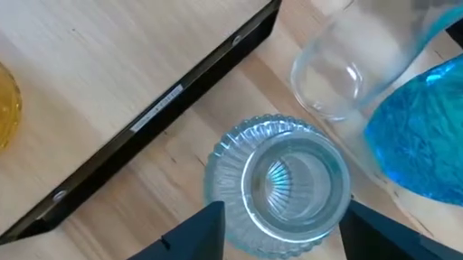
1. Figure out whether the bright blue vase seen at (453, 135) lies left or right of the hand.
Right.
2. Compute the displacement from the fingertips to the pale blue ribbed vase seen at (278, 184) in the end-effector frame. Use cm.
Left: 0.3cm; up: 1.1cm; forward: 0.0cm.
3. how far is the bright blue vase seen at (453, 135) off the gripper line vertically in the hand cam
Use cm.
Up: 2.2cm.
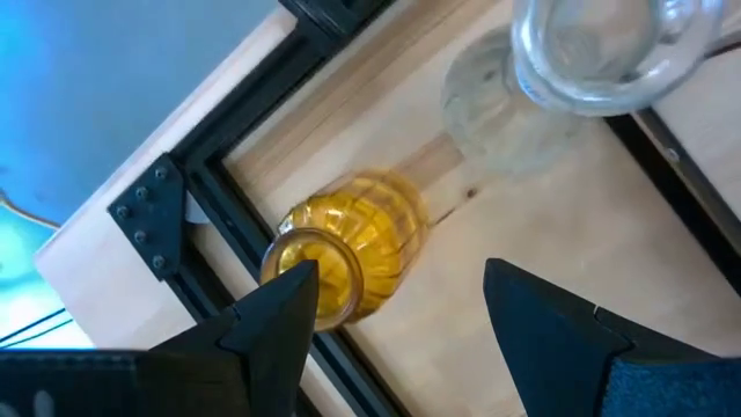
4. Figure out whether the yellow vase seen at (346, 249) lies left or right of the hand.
Left.
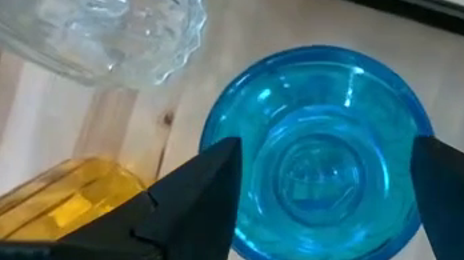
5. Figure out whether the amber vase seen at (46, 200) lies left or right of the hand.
Left.
